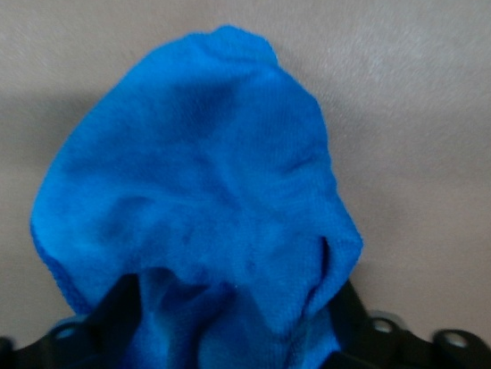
Distance from the end of the fingers to the fabric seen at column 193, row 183, please. about 61 mm
